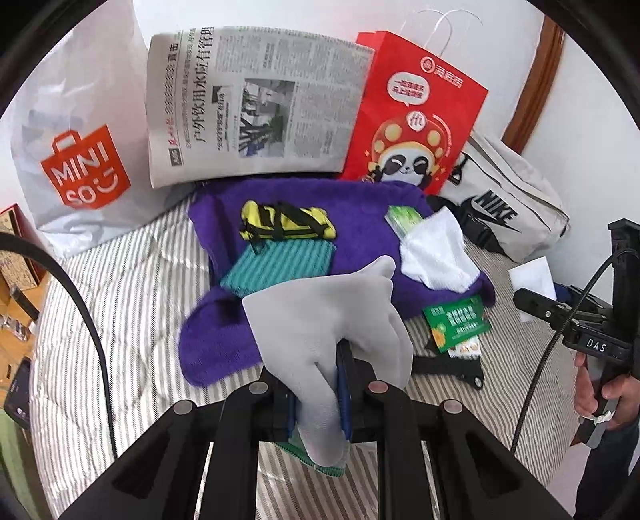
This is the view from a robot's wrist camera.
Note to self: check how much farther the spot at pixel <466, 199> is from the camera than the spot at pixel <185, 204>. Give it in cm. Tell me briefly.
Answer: Something like 9.9 cm.
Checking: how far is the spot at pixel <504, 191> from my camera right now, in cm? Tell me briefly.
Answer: It's 35.4 cm away.
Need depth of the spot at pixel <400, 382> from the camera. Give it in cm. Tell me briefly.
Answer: Around 11.6 cm.
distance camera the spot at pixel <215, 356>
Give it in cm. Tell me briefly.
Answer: 16.8 cm.
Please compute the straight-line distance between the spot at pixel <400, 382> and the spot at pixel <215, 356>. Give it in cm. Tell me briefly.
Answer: 13.1 cm or so.
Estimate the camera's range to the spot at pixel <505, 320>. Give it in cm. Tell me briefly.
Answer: Close to 29.1 cm.
